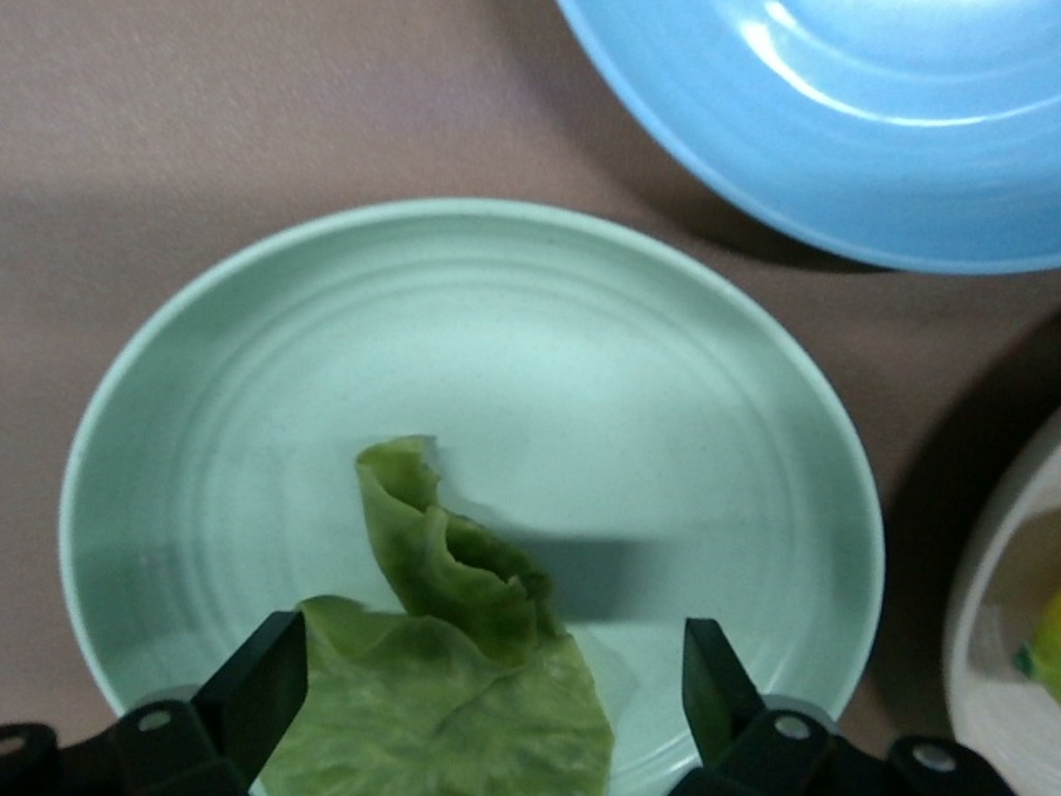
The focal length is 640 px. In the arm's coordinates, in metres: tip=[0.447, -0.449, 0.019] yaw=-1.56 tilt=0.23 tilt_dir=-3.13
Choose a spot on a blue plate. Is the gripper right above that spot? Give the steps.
Blue plate: at (886, 131)
Where the gripper would land: (497, 627)
Offset right in the picture: about 0.087 m
Offset up in the picture: about 0.121 m
Picture right, in the arm's axes = (cos(yaw), sin(yaw)) = (cos(-1.56), sin(-1.56)) = (0.011, -1.000)
Picture up, in the arm's axes = (-sin(yaw), cos(yaw)) = (1.000, 0.011)
Move = offset right * picture right + offset up * picture up = 0.087 * (0.011, -1.000) + 0.121 * (1.000, 0.011) = (0.122, -0.086) m
New position = tip + move = (0.447, -0.449) + (0.122, -0.086) = (0.569, -0.535) m
Distance to move = sqrt(0.122^2 + (-0.086)^2) = 0.149 m
Lined up (within 0.02 m)? 0.149 >= 0.02, so no
